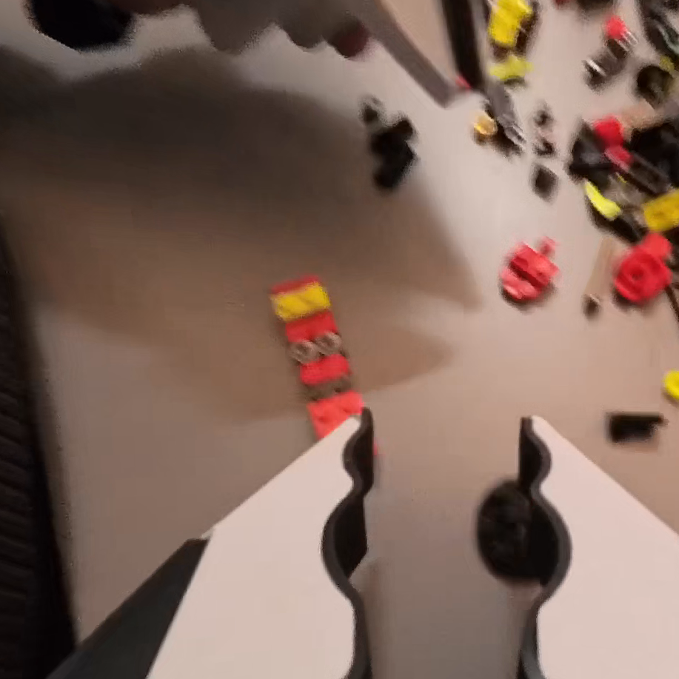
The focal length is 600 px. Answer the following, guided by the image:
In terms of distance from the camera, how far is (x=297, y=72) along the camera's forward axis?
0.877 feet

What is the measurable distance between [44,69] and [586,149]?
0.214 m

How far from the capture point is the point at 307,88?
263mm

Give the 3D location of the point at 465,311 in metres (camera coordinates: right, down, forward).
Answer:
(0.045, -0.008, 0.205)

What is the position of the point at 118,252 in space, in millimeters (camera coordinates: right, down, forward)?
(-74, -26, 243)

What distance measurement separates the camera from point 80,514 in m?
0.198

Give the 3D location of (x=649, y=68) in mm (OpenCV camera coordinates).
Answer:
(116, -96, 226)

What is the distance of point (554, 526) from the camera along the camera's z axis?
0.294ft

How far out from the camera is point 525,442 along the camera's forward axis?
11.9 centimetres

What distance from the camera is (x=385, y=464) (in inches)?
7.30

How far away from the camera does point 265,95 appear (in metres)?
0.265

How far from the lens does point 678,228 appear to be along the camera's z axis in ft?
0.652

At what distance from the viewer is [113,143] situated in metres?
0.267

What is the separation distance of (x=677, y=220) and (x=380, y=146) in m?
0.109
